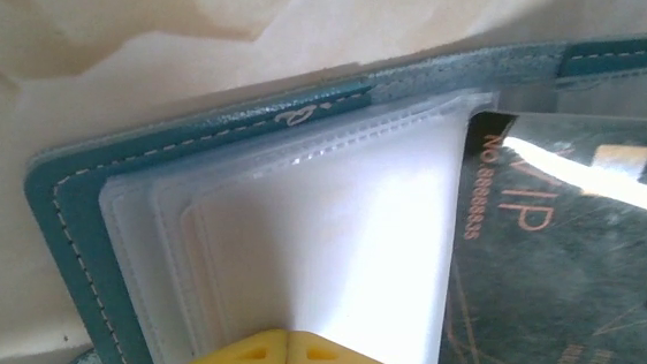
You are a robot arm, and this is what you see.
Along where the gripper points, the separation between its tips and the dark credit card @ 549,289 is 12 millimeters.
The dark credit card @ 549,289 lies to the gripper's right.
